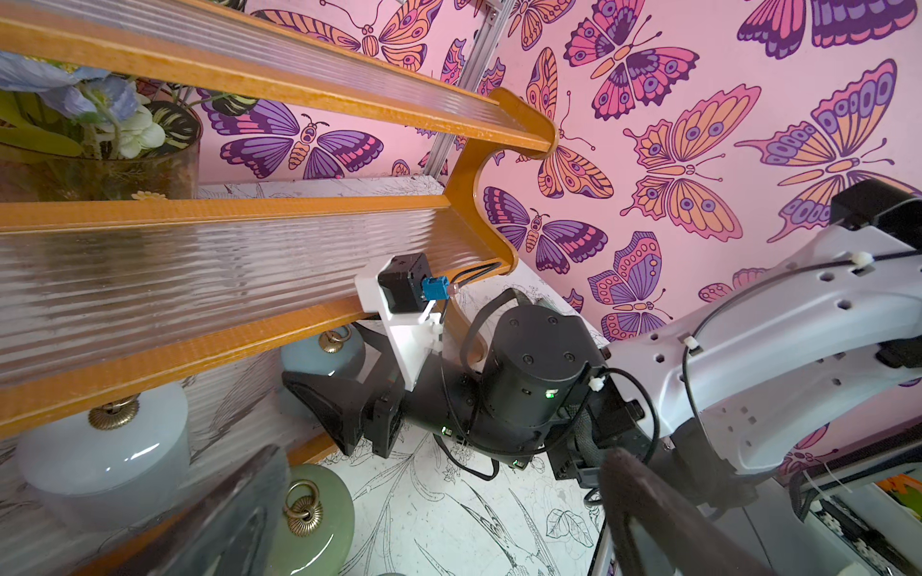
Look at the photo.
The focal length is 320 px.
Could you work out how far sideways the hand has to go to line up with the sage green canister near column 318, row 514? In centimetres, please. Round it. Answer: 9 cm to the left
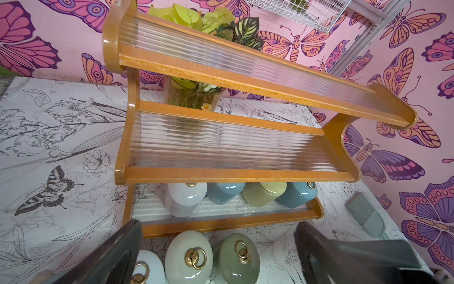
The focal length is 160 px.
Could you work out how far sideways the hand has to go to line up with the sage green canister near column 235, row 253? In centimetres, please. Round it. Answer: 3 cm to the right
